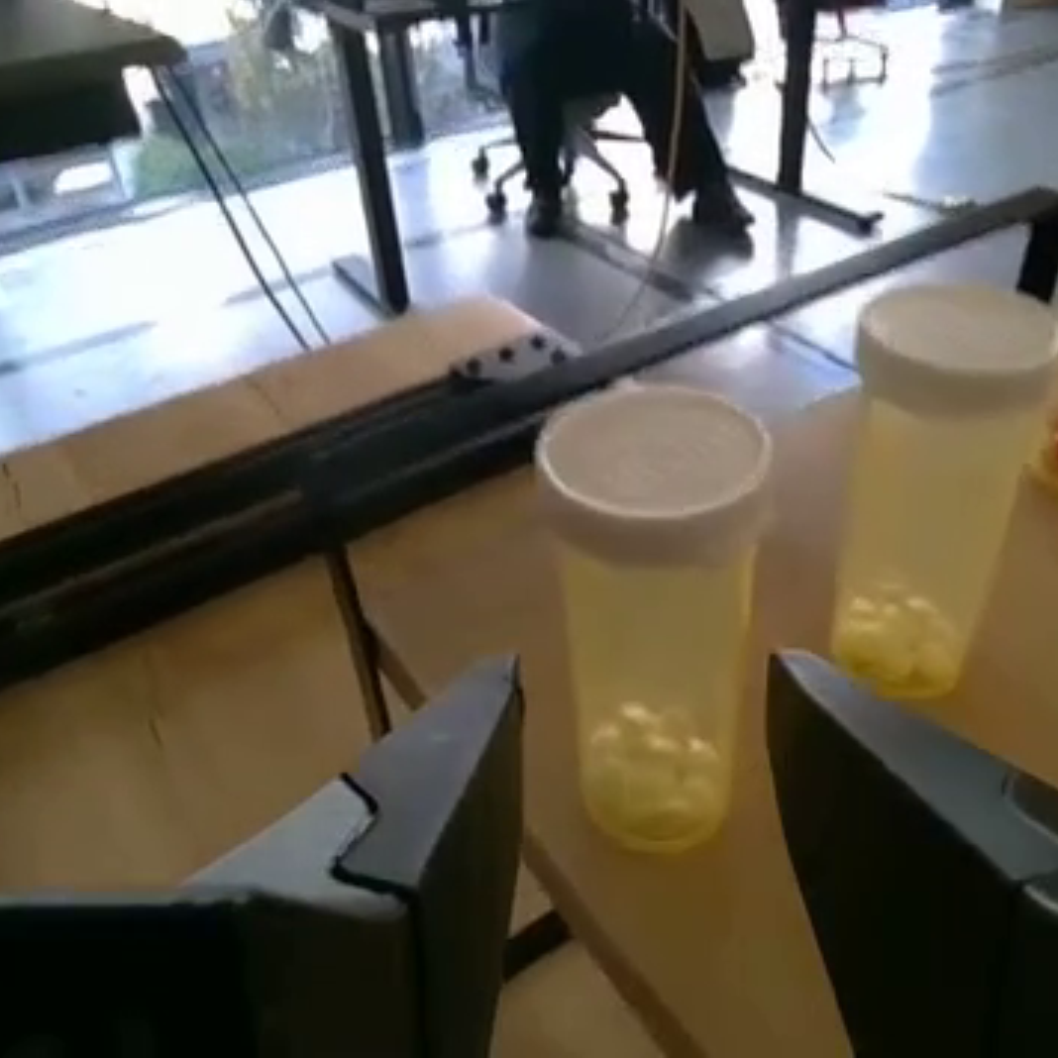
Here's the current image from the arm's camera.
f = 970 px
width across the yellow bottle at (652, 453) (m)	0.02
